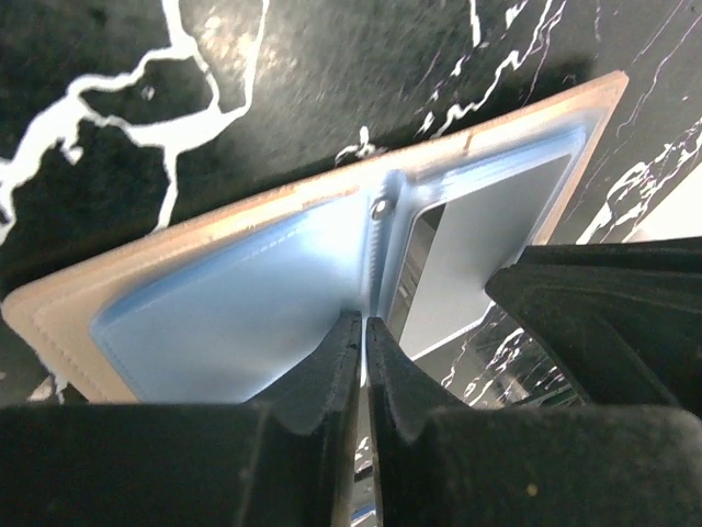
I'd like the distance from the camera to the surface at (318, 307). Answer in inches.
approx. 5.1in
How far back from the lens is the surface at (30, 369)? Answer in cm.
approx. 10.0cm
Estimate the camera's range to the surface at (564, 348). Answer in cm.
approx. 15.2cm
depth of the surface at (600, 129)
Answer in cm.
approx. 14.5cm
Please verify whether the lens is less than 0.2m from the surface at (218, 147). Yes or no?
yes
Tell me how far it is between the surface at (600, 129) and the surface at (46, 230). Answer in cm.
approx. 14.9cm
